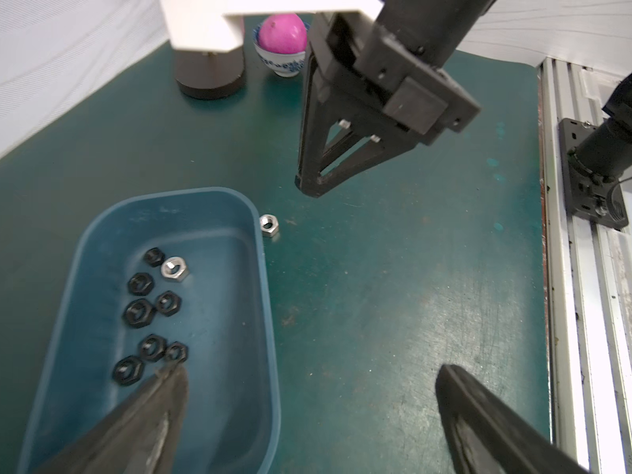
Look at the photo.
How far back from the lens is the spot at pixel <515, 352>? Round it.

It's about 28 cm away.

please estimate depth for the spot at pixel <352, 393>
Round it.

Somewhere near 25 cm.

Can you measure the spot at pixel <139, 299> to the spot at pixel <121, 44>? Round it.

They're about 45 cm apart.

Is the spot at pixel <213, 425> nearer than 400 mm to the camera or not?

Yes.

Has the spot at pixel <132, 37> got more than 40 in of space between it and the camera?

No.

